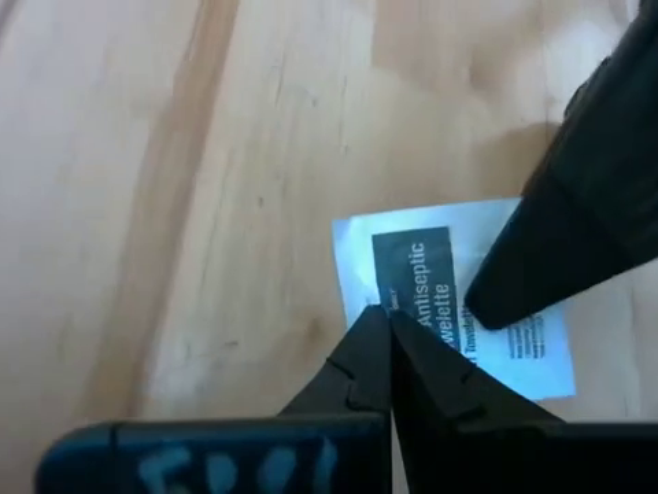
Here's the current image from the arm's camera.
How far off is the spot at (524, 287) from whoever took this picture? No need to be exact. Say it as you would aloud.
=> Four inches.
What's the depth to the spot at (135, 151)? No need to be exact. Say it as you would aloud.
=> Four inches.
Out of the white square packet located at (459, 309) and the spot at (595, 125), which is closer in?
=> The spot at (595, 125).
